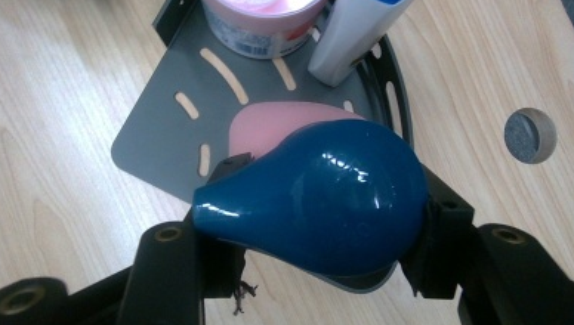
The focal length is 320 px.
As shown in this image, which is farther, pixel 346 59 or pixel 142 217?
pixel 142 217

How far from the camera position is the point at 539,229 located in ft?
0.912

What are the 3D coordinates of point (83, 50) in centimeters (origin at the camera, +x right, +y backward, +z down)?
(-15.9, -24.8, -8.7)

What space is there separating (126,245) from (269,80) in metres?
0.170

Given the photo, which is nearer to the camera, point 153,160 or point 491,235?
point 491,235

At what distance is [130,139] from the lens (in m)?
0.246

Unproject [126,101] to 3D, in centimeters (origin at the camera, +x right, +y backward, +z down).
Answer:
(-12.5, -24.9, -4.8)

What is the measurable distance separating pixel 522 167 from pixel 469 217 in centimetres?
26.3

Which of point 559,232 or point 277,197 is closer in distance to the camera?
point 277,197

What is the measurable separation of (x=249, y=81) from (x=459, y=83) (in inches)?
7.12

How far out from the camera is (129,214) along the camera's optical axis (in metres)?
0.244

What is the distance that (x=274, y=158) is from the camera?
0.268 ft

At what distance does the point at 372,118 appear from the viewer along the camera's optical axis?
10.51 inches

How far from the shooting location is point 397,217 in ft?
0.248

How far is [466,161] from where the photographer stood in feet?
0.902

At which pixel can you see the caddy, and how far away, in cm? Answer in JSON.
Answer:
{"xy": [156, 127], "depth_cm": 24.9}

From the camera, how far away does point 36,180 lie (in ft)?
0.783

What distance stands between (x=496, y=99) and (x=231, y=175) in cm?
28.6
